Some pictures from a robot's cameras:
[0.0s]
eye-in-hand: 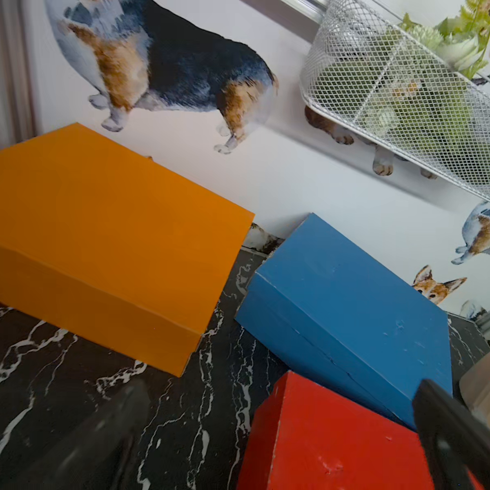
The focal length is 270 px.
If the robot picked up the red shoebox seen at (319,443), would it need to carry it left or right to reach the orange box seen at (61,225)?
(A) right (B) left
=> (B) left
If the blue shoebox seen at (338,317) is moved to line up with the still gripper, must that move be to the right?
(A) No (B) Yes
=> (A) No
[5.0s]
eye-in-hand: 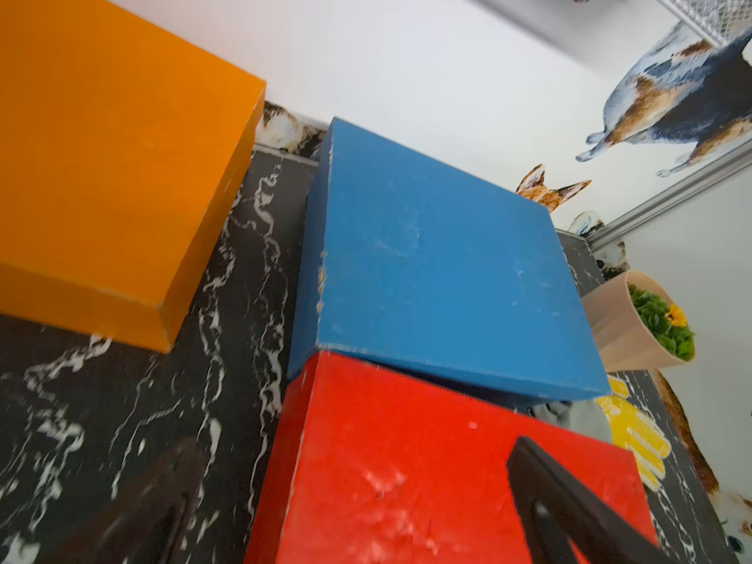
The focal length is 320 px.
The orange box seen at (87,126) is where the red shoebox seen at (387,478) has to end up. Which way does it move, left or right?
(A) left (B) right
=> (A) left
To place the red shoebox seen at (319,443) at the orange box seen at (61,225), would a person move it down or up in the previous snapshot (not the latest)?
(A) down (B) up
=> (B) up
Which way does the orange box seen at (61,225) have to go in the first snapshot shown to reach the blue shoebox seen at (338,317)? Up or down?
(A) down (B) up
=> (A) down
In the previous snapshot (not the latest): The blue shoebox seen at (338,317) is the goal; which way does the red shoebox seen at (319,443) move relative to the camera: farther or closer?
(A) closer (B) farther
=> (B) farther
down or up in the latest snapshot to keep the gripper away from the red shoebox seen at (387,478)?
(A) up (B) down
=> (A) up
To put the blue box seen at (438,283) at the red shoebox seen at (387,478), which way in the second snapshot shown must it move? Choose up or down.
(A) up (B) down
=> (B) down
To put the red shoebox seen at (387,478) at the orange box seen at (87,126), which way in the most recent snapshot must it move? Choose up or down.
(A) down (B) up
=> (B) up
